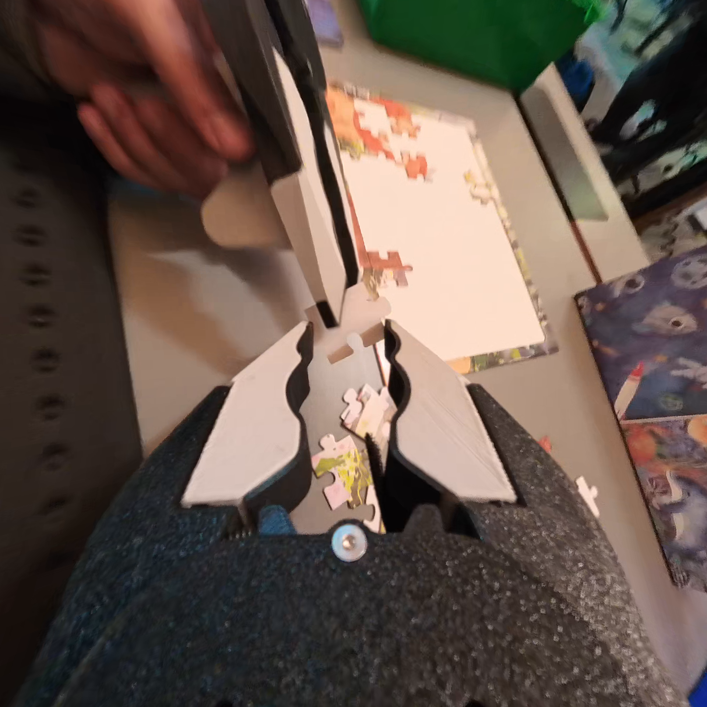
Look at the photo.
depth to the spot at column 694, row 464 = 27.0 centimetres
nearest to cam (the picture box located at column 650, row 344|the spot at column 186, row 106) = The spot at column 186, row 106
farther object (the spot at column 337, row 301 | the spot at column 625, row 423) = The spot at column 625, row 423
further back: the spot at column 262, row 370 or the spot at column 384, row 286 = The spot at column 384, row 286
